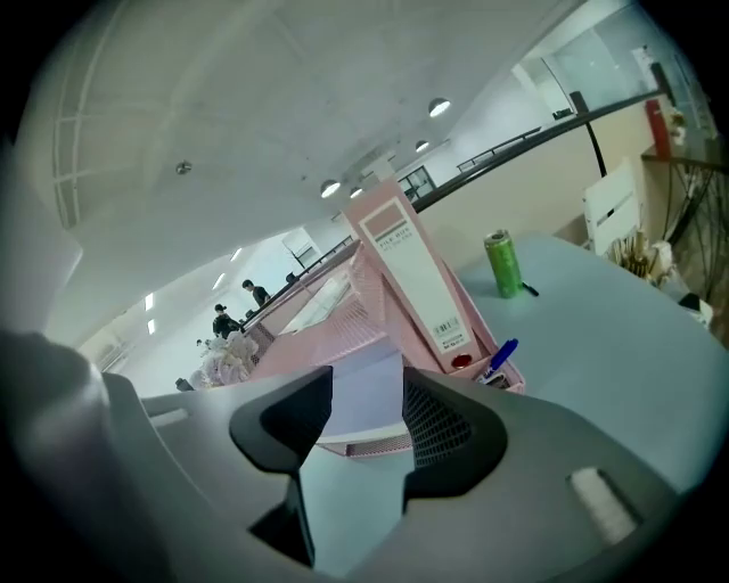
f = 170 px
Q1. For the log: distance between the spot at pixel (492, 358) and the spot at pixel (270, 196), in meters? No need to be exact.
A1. 4.4m

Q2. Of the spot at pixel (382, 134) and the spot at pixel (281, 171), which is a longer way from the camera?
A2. the spot at pixel (382, 134)

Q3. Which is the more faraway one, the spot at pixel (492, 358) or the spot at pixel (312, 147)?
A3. the spot at pixel (312, 147)

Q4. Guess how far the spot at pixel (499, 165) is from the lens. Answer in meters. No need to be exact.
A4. 0.4m

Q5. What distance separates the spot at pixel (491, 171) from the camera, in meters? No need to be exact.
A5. 0.4m

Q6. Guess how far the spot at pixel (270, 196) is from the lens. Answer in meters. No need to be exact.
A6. 3.3m

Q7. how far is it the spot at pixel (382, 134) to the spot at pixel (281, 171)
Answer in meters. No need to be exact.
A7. 3.4m

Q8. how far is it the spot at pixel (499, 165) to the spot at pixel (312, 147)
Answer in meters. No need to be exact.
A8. 4.4m

